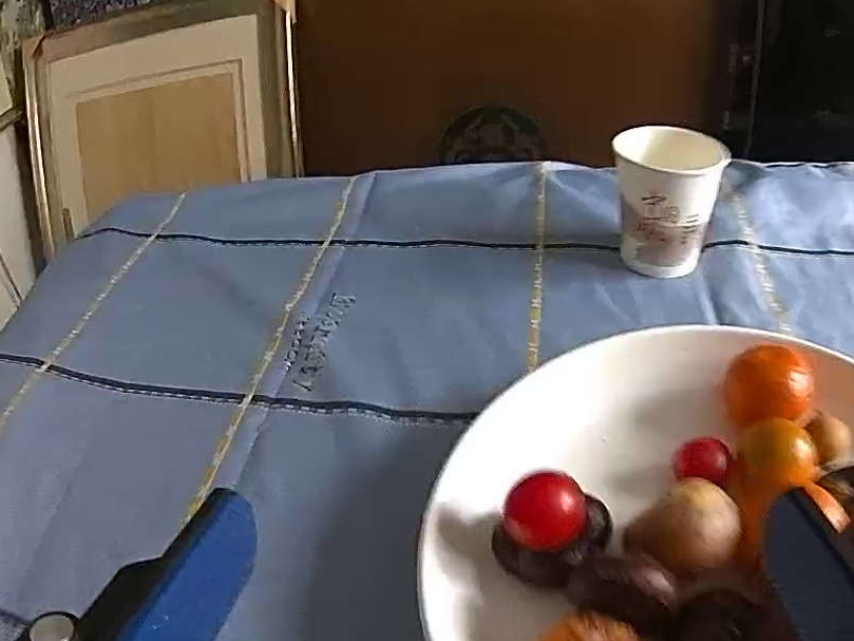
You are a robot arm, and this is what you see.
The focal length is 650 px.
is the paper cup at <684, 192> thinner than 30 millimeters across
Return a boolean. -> False
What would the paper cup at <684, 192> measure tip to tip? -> 103 millimeters.
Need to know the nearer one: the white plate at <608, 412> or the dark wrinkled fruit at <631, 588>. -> The dark wrinkled fruit.
